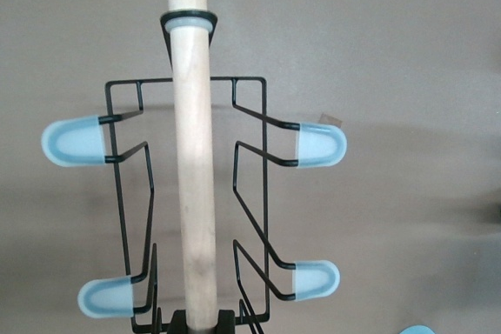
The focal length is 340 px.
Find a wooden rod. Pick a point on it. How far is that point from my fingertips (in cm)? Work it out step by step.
Where the fingertips would meet: pixel (204, 329), depth ≈ 16.4 cm
Wooden rod: pixel (189, 39), depth ≈ 11.3 cm
Ahead = object depth - fingertip depth = 11.3 - 16.4 = -5.1 cm
Right of the fingertips ≈ -0.2 cm
Down from the fingertips ≈ -11.7 cm
Straight-line distance = √(ahead² + right² + down²) = √((-5.1)² + (-0.2)² + (-11.7)²) = 12.8 cm
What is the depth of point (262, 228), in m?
0.432
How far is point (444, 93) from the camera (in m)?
0.431
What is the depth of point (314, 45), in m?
0.391
